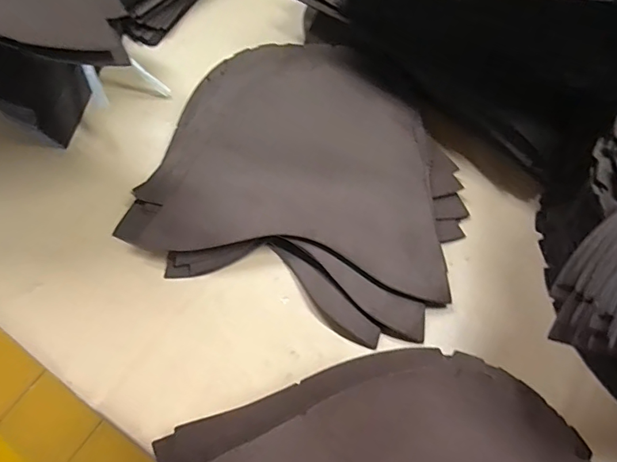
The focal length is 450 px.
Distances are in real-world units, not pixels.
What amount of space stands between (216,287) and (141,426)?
120mm

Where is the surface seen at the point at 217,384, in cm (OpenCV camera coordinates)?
(-7.1, 11.9, 34.9)

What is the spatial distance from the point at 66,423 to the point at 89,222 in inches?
35.53

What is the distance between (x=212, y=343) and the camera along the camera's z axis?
1.201 feet

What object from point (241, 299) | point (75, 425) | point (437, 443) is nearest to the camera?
point (437, 443)

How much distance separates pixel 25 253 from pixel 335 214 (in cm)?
27.6

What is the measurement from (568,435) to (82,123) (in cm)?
50.4

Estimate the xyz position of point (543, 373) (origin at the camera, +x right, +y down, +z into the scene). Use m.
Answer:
(0.182, 0.111, 0.350)

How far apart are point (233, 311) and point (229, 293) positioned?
16mm

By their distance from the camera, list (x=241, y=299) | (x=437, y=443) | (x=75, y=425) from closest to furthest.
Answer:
(x=437, y=443) < (x=241, y=299) < (x=75, y=425)

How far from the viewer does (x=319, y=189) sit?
1.286 feet

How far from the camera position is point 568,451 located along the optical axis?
0.942 ft

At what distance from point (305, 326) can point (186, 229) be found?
0.132 metres

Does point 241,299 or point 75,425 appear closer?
point 241,299

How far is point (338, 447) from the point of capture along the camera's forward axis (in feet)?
0.940

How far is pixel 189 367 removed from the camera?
0.356 meters

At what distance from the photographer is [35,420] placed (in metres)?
1.064

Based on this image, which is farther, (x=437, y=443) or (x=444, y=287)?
(x=444, y=287)

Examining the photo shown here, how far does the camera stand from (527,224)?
0.411 meters

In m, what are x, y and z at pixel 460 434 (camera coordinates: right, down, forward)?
(0.098, 0.131, 0.290)

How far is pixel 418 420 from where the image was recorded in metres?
0.293

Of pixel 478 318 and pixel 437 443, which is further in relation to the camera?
pixel 478 318

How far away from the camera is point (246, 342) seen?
366 millimetres
